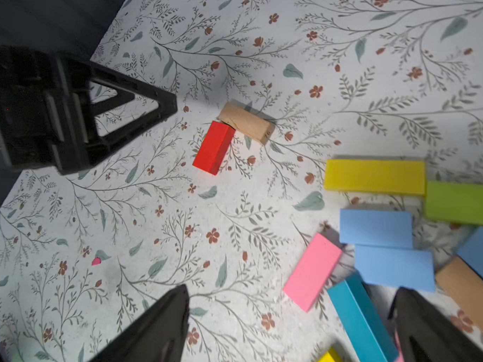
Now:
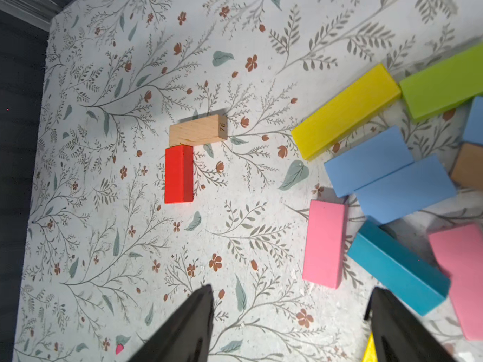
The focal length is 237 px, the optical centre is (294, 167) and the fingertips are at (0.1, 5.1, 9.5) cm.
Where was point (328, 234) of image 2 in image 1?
[318, 266]
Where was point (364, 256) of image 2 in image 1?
[340, 299]
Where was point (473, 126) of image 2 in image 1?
[470, 247]
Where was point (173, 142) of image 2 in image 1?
[221, 118]
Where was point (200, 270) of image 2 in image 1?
[196, 235]
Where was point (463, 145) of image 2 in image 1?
[455, 257]
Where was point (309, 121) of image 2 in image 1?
[342, 167]
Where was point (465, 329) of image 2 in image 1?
out of view
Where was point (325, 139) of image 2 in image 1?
[349, 190]
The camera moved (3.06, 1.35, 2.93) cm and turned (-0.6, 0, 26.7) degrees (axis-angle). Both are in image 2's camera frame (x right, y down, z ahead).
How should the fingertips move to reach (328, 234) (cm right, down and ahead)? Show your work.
In image 1: (318, 266)
Lens distortion: small, but non-square pixels can throw off triangulation
Depth by eye ≈ 18.5 cm
Right of the camera ≈ 2.7 cm
Down from the camera ≈ 4.9 cm
From the fingertips = (right, down, depth) - fingertips = (2.7, 4.9, 18.5) - (0.1, 5.1, 9.5) = (2.6, -0.2, 9.0) cm
Between the fingers? no
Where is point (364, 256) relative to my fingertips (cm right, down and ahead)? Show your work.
In image 1: (340, 299)
Lens distortion: small, but non-square pixels can throw off triangulation
Depth by eye ≈ 16.6 cm
Right of the camera ≈ 4.9 cm
Down from the camera ≈ 5.9 cm
From the fingertips = (right, down, depth) - fingertips = (4.9, 5.9, 16.6) - (0.1, 5.1, 9.5) = (4.8, 0.8, 7.1) cm
Between the fingers? no
